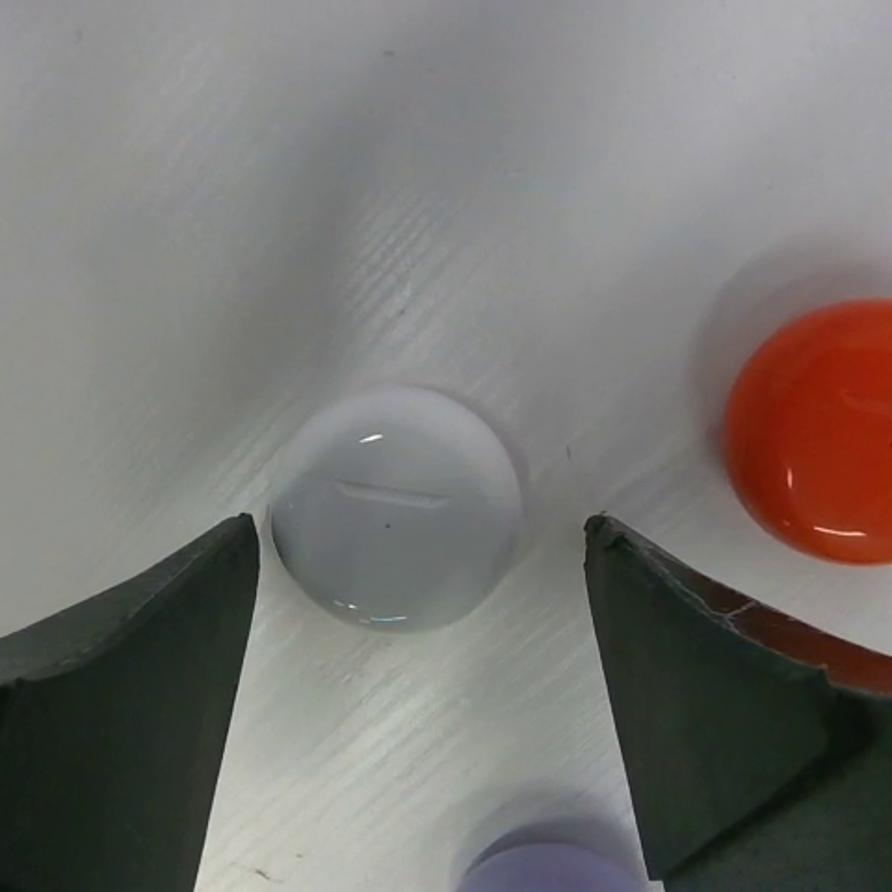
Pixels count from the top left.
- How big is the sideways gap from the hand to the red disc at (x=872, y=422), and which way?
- About 80 mm right.
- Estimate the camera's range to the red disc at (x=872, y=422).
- Depth: 126 mm.
